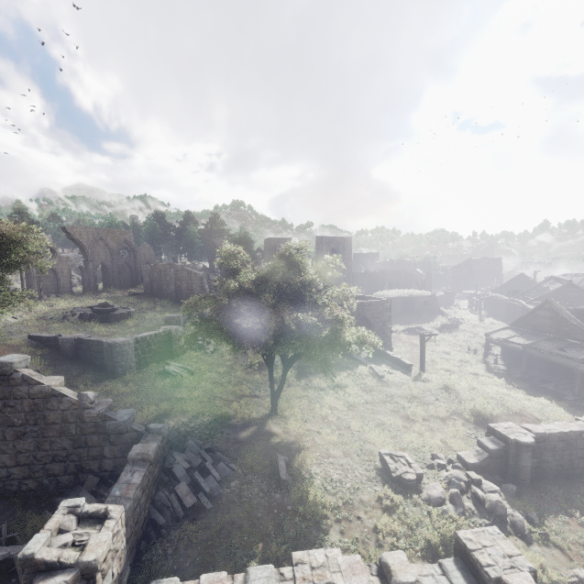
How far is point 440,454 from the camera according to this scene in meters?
13.8

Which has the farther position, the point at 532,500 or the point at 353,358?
the point at 353,358

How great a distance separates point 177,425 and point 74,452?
4928 mm

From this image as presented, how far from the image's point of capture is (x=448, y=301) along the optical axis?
53.7 meters

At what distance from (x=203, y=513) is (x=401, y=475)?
7.76m

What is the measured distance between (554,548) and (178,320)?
30.3m

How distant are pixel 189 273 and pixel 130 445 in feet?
111

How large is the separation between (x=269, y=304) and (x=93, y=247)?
140 feet

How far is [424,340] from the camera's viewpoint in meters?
24.3

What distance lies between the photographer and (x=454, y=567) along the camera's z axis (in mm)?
7709

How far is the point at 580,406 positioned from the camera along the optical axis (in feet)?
66.2

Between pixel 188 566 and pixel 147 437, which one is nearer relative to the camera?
pixel 188 566

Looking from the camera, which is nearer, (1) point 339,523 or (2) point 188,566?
(2) point 188,566

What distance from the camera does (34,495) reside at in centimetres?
1032

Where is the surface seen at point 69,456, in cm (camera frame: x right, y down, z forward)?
(-793, 585, 1043)

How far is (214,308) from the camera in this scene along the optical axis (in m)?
13.9

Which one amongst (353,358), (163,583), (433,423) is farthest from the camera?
(353,358)

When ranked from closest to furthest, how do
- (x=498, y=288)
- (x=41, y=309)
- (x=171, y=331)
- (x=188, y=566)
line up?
(x=188, y=566)
(x=171, y=331)
(x=41, y=309)
(x=498, y=288)

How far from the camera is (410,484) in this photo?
466 inches

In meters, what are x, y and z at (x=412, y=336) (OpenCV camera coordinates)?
(14.66, 5.41, 35.88)

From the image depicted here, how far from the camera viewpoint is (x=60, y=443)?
34.0 ft

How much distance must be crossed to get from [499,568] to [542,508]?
21.3ft

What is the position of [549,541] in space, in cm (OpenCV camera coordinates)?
(880, 853, 1005)
